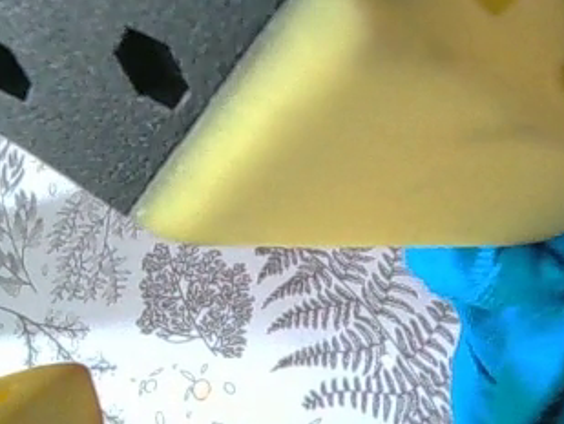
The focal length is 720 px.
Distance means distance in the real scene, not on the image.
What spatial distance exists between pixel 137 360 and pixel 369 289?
0.385 ft

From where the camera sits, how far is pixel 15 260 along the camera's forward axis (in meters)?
0.414

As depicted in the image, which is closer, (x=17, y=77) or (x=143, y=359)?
(x=17, y=77)

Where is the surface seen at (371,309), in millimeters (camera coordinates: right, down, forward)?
(43, 46, 342)

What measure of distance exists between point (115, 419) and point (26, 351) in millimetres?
63

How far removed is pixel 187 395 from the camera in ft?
1.168

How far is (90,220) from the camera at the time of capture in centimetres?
40.9

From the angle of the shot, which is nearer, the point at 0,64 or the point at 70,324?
the point at 0,64

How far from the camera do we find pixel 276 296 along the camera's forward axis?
0.359m

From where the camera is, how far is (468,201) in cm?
6.3

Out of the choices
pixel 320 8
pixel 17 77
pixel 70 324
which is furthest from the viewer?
pixel 70 324

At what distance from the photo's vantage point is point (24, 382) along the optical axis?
9.3 cm

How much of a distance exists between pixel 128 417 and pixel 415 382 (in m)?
0.136

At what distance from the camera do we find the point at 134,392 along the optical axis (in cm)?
36.6

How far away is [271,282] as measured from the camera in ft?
1.191

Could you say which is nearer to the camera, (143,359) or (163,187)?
(163,187)

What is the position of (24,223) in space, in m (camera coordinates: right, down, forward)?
(-0.138, 0.005, 0.421)

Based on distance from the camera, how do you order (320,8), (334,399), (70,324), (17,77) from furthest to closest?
1. (70,324)
2. (334,399)
3. (17,77)
4. (320,8)

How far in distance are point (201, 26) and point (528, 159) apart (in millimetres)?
28

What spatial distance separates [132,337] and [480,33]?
34.8 cm

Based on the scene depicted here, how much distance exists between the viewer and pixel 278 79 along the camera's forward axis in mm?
45

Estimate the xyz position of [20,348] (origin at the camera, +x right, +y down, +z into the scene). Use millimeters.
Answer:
(-128, 66, 393)

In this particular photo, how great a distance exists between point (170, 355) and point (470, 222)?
1.027 feet
